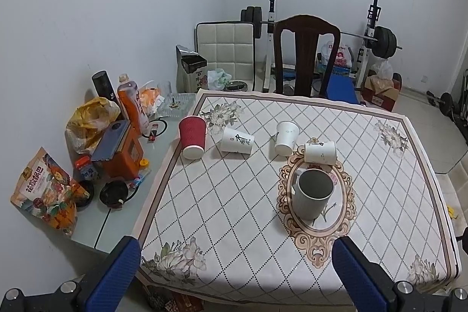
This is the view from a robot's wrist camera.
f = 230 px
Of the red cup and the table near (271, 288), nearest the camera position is the table.
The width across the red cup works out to 7.5 cm.
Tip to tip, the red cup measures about 13.7 cm.
